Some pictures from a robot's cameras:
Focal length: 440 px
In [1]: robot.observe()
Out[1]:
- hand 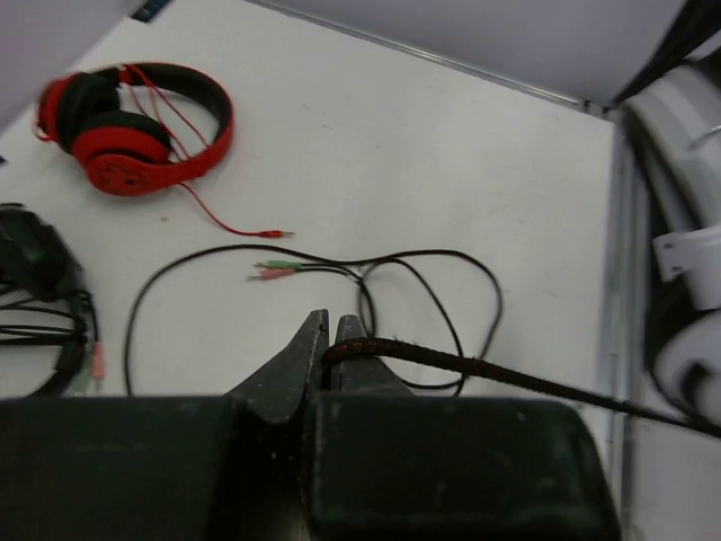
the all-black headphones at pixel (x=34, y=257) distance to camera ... 0.36 meters
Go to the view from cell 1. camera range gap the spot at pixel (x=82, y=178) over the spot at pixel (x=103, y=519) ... 0.45 meters
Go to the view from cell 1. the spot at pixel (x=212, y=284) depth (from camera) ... 0.44 meters
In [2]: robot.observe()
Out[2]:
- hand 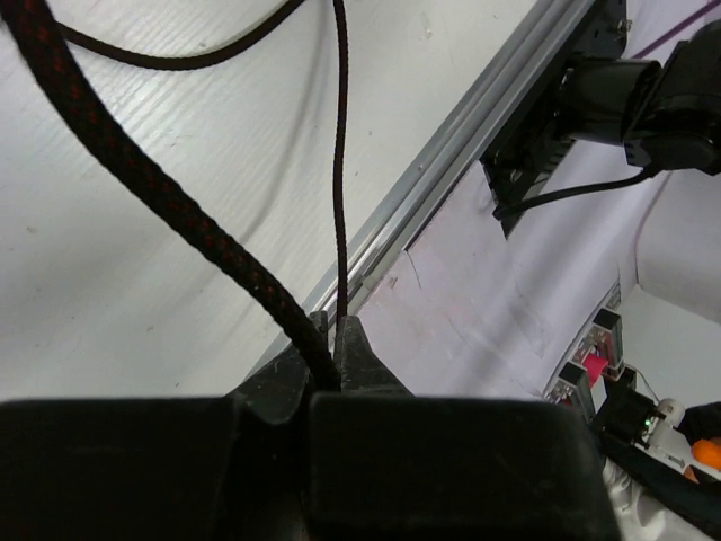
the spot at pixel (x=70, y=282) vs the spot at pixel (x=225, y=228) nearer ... The spot at pixel (x=70, y=282)
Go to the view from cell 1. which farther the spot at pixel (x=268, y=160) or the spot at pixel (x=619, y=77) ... The spot at pixel (x=619, y=77)
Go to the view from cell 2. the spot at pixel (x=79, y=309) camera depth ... 0.18 meters
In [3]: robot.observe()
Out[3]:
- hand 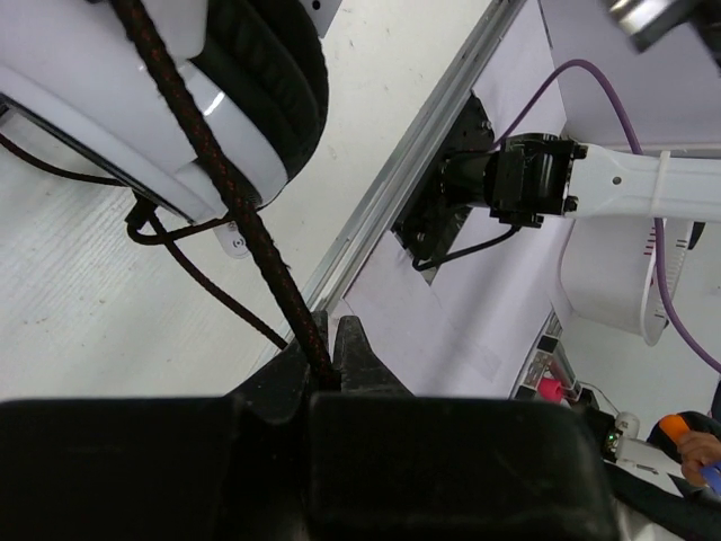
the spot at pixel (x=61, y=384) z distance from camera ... 0.27 meters
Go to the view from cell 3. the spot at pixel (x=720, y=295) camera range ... 2.04 meters
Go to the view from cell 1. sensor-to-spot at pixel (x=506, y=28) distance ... 0.64 meters
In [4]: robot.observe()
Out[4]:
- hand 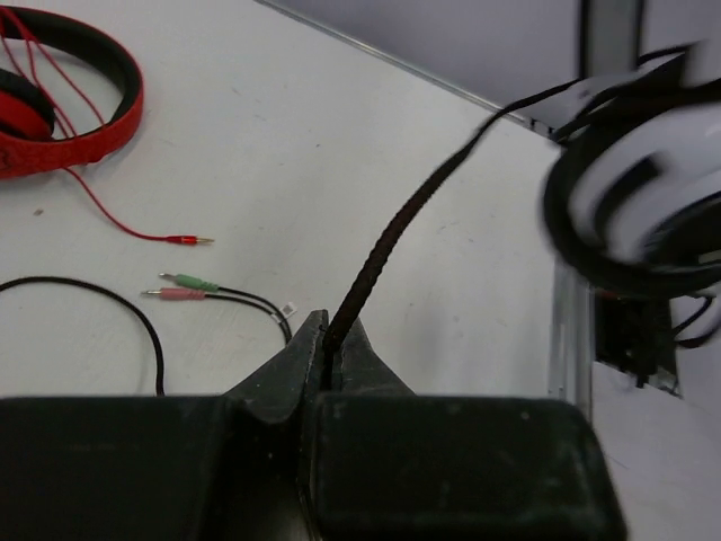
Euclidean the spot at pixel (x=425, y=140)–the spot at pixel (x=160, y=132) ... 0.30 meters
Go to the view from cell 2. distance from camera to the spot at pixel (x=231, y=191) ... 0.21 meters
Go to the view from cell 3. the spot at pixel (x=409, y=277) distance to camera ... 0.51 meters
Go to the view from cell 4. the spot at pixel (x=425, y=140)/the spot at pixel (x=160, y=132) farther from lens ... The spot at pixel (x=425, y=140)
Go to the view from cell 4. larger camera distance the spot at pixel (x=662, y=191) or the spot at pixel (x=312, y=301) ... The spot at pixel (x=312, y=301)
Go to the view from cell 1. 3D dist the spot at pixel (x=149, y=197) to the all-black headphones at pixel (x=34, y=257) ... 0.14 meters
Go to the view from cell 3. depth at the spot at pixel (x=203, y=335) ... 0.34 meters
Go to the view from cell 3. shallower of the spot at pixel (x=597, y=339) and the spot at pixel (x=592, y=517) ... The spot at pixel (x=592, y=517)
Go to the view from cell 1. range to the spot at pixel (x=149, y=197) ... 0.48 meters
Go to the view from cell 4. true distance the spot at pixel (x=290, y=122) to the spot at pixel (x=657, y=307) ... 0.47 meters
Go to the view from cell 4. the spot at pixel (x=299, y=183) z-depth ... 0.45 meters
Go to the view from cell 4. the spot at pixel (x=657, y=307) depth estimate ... 0.51 meters
